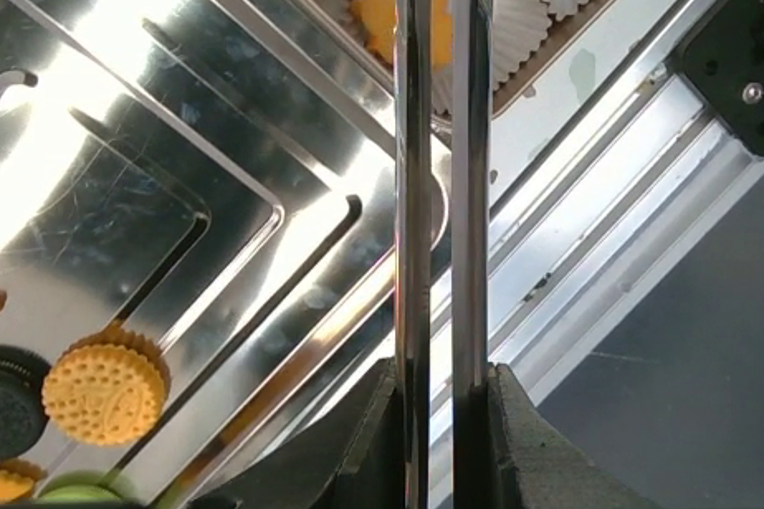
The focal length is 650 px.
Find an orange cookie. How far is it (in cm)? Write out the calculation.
Location: (106, 387)
Edges: (82, 341), (132, 440)
Span in the image = sqrt((132 - 82)**2 + (440 - 341)**2) = 111 px
Real span ~ 5.0 cm
Distance from the camera = focal length * real span / span in the image = 650 * 5.0 / 111 = 29.3 cm
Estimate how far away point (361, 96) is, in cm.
25.4
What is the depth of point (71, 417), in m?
0.28
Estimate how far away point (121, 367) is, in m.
0.27
